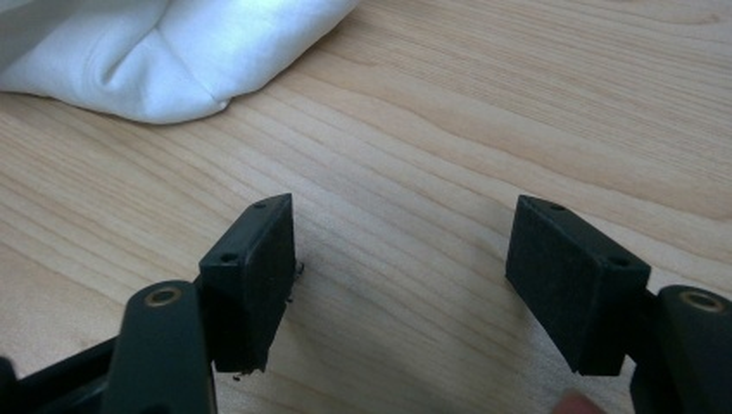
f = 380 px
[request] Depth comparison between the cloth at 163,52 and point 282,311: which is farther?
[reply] Between the cloth at 163,52 and point 282,311, the one lying at greater depth is the cloth at 163,52.
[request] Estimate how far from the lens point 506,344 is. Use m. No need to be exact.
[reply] Point 506,344 sits 0.10 m from the camera.
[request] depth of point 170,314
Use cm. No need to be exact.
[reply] The camera sees point 170,314 at a depth of 6 cm.
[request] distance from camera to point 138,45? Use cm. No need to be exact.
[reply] Point 138,45 has a depth from the camera of 13 cm.
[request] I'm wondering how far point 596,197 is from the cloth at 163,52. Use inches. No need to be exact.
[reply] The vector from the cloth at 163,52 to point 596,197 has a length of 6 in.
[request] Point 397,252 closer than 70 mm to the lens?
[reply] no
